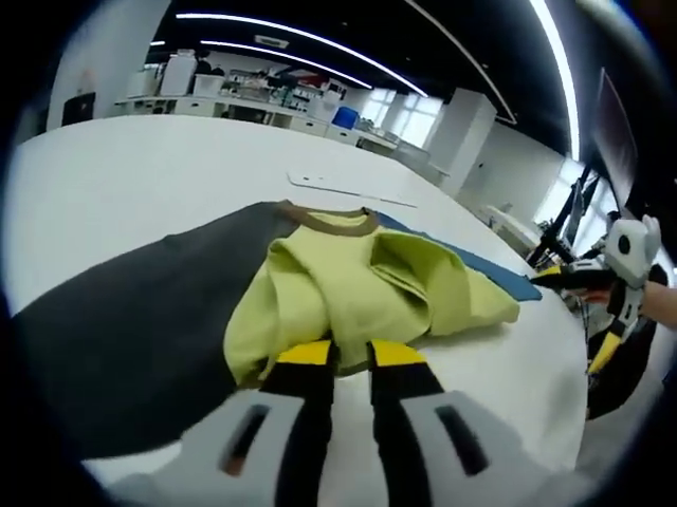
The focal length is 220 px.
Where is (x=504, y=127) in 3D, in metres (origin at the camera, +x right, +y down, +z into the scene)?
(3.705, -2.869, 3.757)

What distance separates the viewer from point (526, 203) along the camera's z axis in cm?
355.9

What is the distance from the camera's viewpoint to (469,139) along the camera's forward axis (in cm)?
362.3

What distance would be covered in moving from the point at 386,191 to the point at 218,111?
7.153 feet

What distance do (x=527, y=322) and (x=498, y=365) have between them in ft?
0.547

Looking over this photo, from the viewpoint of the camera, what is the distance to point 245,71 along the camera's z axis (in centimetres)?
400.8

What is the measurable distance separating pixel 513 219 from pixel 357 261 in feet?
9.688

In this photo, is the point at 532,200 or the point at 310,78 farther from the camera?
the point at 310,78

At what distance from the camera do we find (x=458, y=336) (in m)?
0.184

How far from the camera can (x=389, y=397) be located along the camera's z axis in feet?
0.204

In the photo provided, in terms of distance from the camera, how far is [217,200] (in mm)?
220

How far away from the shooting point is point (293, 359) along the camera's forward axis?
0.089 m

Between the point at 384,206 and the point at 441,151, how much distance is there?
446.9cm

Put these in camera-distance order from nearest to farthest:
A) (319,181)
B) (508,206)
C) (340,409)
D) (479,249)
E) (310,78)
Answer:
1. (340,409)
2. (319,181)
3. (479,249)
4. (508,206)
5. (310,78)

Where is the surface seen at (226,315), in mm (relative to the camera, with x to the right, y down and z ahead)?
(-71, 40, 113)

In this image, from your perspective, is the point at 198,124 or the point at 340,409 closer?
the point at 340,409

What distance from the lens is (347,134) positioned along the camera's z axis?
2.255 meters

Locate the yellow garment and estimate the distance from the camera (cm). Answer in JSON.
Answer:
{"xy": [370, 290], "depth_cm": 13.6}
